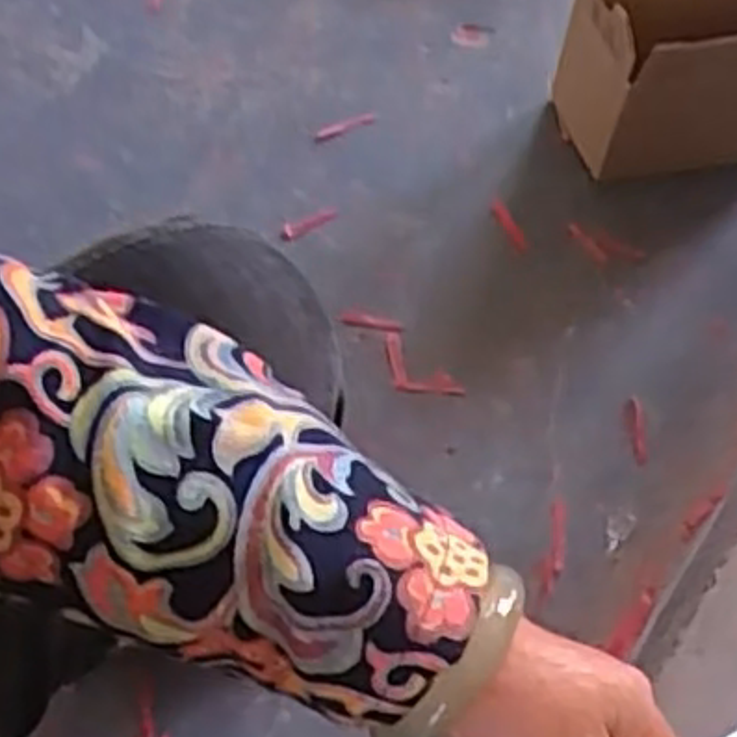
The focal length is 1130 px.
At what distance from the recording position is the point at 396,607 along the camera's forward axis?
13.70 inches

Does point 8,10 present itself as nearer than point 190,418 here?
No

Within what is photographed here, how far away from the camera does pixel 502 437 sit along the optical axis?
2.982ft

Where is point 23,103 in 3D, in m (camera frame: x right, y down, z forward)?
(-0.327, -0.250, 1.089)

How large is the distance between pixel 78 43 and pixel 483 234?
455 millimetres

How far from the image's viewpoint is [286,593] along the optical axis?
0.35 meters

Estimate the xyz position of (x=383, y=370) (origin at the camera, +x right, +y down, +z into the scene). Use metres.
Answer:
(0.012, 0.002, 0.944)

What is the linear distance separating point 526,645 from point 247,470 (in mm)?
107

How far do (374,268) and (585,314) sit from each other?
0.620ft

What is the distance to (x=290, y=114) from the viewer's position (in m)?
1.08

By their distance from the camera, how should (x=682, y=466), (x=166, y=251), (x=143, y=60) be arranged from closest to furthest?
(x=166, y=251)
(x=682, y=466)
(x=143, y=60)

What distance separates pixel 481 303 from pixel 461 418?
4.33 inches

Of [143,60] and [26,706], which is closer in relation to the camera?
[26,706]

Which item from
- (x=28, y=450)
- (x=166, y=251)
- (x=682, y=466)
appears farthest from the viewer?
(x=682, y=466)

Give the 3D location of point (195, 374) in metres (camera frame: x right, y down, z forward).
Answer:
(-0.058, 0.002, 0.381)

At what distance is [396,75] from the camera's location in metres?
1.09

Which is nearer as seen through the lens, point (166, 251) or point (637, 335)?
point (166, 251)

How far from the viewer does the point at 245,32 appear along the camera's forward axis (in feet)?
3.74

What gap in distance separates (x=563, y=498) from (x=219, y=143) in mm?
466

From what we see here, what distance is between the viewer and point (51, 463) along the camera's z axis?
34.6 centimetres

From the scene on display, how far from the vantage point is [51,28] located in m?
1.15

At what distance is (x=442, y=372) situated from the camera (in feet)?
3.08

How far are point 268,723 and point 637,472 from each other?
0.36 metres
